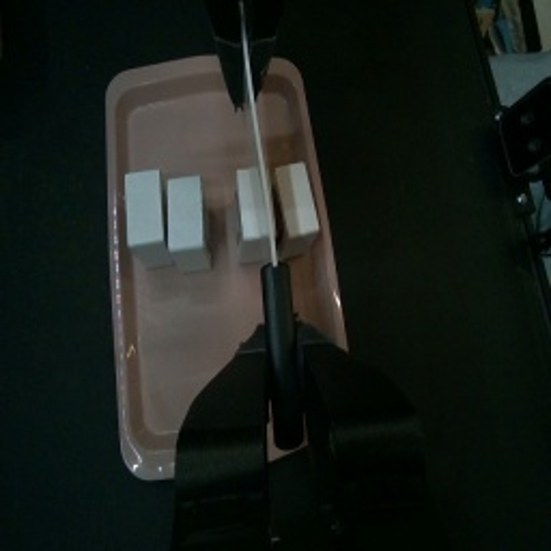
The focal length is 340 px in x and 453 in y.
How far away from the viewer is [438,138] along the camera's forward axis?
26.3cm

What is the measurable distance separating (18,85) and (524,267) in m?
0.38

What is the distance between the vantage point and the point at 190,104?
24.5 centimetres

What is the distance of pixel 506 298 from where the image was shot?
9.56 inches

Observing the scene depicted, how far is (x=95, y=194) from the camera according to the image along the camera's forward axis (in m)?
0.23

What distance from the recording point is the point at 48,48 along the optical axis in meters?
0.24

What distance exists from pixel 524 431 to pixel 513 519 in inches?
1.70

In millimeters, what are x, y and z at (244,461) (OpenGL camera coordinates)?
(-7, -29, -70)

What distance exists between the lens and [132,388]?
204 mm

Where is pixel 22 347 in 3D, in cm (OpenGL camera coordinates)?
(-15.5, -3.2, -20.4)

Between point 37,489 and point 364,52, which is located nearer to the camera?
point 37,489

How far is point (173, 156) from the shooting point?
0.24m

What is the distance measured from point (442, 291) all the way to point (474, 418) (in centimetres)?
6.7

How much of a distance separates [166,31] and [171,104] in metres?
0.05

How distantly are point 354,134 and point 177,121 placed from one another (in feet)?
0.43

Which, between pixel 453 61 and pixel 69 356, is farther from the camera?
pixel 453 61

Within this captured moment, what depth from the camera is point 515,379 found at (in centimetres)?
23.2

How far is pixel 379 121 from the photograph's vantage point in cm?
26.1

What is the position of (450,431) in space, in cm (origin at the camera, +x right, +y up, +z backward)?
(11.5, -7.6, -22.1)

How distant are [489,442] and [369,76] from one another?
21.9 cm

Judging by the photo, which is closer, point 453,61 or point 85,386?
point 85,386
